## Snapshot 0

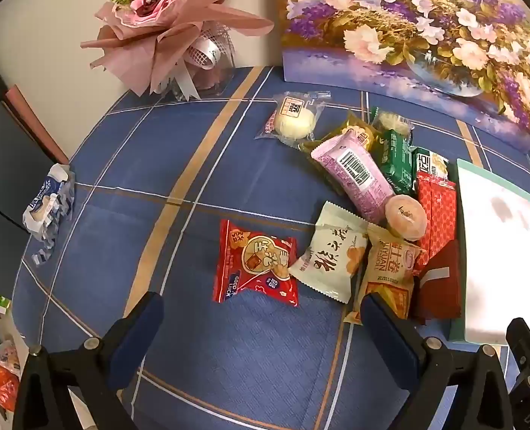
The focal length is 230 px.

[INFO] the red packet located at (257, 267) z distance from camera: 18.0 cm
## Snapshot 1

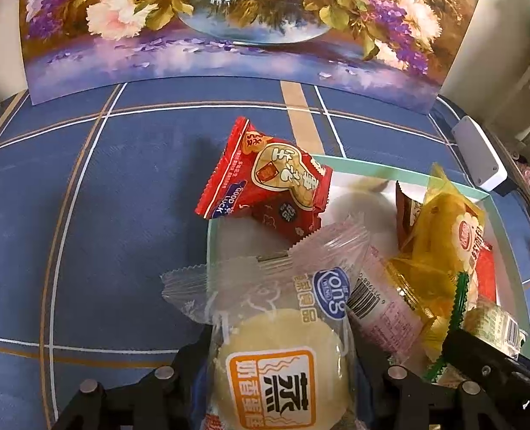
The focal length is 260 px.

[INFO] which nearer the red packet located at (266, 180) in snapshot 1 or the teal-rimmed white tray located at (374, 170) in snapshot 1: the red packet
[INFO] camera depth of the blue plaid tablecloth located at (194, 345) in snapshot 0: 19.6 cm
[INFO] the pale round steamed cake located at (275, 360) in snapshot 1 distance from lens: 7.5 cm
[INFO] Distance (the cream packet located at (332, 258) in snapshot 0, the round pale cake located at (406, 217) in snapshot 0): 8.5 cm
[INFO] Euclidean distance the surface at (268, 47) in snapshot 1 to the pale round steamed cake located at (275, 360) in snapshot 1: 31.2 cm
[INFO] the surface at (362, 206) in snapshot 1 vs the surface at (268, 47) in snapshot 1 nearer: the surface at (362, 206) in snapshot 1
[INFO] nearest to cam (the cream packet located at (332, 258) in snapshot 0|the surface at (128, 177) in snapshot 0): the cream packet located at (332, 258) in snapshot 0
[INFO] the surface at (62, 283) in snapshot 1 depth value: 13.9 cm
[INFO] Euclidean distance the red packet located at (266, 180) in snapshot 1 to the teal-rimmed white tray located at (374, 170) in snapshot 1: 10.6 cm
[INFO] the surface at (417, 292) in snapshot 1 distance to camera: 13.1 cm
